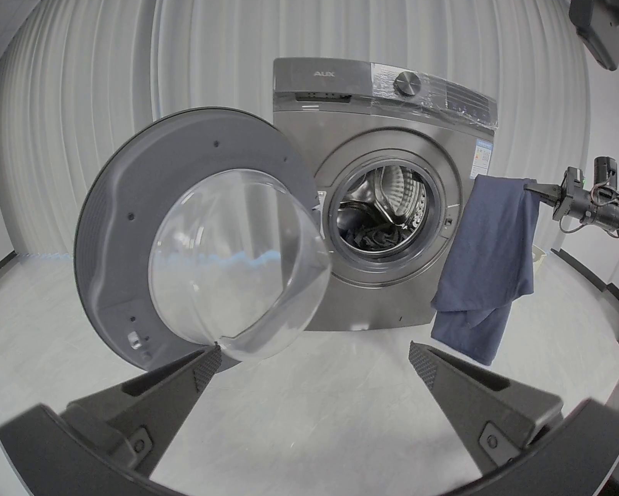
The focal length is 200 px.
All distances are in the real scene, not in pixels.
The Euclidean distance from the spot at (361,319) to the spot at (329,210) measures 42.9 centimeters.
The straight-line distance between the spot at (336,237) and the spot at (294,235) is 21.6 centimeters.
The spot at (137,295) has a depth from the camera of 18.2 centimeters.
